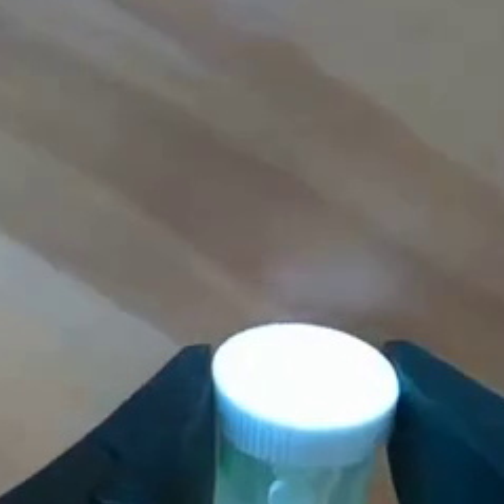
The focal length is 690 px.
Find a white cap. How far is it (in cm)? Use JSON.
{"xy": [304, 380], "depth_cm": 9.3}
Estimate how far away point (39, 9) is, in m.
0.107
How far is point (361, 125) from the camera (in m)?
0.104
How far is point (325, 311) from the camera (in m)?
0.115
